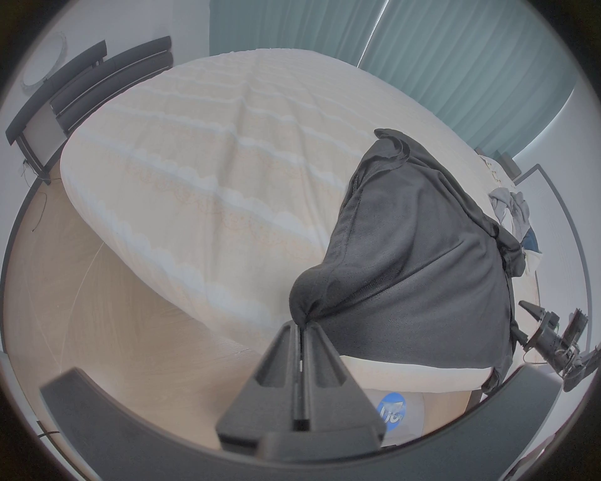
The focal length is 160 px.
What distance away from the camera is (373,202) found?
0.166 m

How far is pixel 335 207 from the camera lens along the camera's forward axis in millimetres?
157

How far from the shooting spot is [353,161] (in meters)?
0.194

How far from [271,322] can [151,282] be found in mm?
110

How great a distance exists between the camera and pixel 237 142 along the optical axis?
15.8 cm

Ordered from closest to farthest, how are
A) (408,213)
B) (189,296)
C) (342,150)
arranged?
(189,296)
(408,213)
(342,150)

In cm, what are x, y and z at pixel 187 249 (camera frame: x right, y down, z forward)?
(-8.7, 0.7, 11.0)

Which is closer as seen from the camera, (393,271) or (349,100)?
(393,271)

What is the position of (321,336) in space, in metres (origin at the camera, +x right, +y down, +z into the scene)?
(0.011, 0.047, 0.072)

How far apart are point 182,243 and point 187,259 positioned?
0.046 ft

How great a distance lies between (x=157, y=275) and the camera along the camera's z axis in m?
0.105

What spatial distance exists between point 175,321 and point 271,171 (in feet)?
1.783

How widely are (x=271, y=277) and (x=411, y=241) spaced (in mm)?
144

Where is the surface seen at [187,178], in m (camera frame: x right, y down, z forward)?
(-0.106, -0.058, 0.128)

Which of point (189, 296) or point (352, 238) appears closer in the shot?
point (189, 296)

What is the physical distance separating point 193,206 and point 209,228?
2.7 cm

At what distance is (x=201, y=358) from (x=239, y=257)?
0.503 meters

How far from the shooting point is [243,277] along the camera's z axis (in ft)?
0.372

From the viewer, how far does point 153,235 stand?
10.6 centimetres

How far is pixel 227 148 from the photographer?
0.150 m

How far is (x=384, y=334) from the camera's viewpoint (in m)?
0.121

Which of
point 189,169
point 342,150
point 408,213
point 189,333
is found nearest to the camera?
point 189,169

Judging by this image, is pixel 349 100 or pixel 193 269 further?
pixel 349 100
